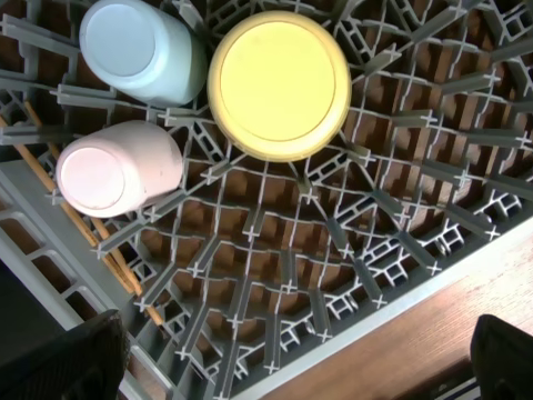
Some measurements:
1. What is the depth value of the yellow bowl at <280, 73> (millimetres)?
Relative to the camera, the yellow bowl at <280, 73> sits at a depth of 253 mm.
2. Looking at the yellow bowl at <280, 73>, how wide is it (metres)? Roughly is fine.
The real-world width of the yellow bowl at <280, 73> is close to 0.10 m.
